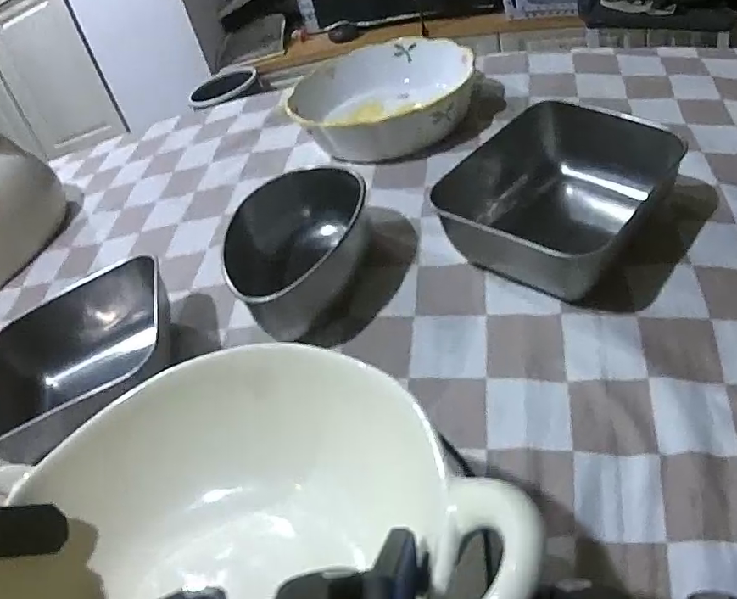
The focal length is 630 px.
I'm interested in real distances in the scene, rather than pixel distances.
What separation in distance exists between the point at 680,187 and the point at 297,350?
0.29 m

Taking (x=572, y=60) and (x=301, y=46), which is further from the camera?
(x=301, y=46)

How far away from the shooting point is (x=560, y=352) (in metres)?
0.30

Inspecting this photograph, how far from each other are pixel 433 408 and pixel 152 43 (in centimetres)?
212.8

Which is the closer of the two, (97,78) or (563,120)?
(563,120)

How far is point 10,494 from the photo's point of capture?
203 millimetres

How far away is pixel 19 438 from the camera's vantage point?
31.5cm

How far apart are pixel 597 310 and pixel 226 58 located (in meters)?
2.13

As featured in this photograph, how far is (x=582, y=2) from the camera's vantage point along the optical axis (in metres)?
1.45

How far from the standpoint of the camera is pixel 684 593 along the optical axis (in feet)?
0.67

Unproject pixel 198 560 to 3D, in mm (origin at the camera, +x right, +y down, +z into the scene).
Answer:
(-64, 91, 210)

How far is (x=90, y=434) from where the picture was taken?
222 mm

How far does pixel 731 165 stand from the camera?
0.38m

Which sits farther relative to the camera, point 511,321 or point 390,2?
point 390,2

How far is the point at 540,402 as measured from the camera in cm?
28.6

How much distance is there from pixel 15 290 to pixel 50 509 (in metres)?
0.38

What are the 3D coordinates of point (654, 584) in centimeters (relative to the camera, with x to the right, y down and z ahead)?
(11.1, 11.0, 21.1)

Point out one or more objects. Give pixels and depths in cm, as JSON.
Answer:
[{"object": "cream two-handled bowl", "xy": [219, 478], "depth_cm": 22.4}]
